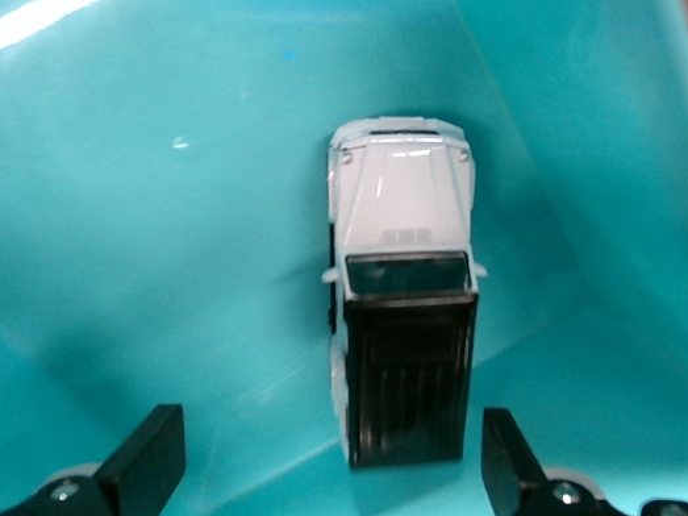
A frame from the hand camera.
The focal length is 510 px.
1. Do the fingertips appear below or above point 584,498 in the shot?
above
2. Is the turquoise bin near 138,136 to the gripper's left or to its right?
left
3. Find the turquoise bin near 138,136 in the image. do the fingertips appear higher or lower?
lower
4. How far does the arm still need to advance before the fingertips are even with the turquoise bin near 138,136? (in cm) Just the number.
3.7
